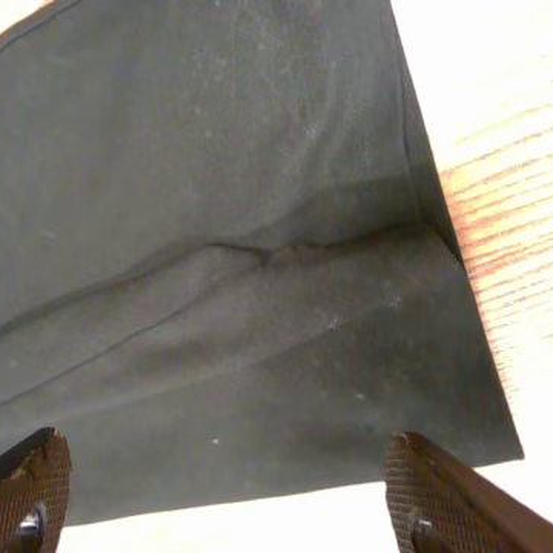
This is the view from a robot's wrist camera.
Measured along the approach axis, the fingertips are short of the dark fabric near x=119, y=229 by 16.7 cm.
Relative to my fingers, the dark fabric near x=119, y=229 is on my left.
